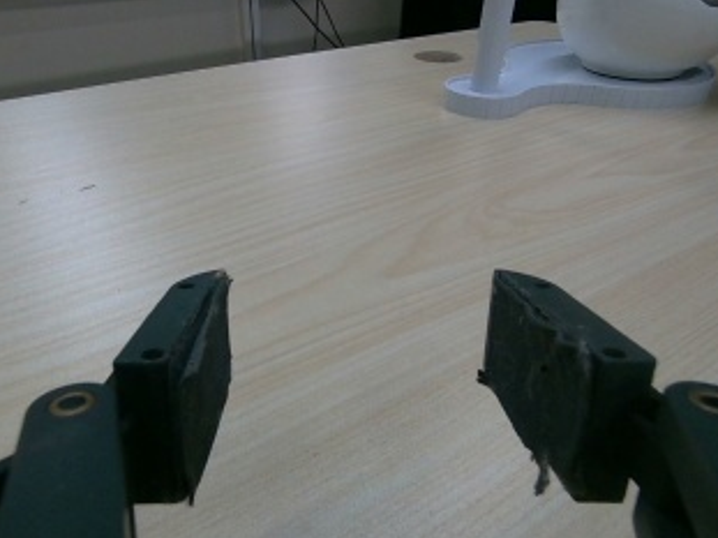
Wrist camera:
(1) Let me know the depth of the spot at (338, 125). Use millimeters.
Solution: About 349 mm from the camera.
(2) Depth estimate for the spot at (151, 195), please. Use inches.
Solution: About 10.1 in.
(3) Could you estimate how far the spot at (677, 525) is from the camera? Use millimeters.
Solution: It's roughly 63 mm from the lens.
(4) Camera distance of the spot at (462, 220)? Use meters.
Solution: Looks like 0.251 m.
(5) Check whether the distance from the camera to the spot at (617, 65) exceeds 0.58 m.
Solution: No
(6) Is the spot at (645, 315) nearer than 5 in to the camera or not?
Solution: No
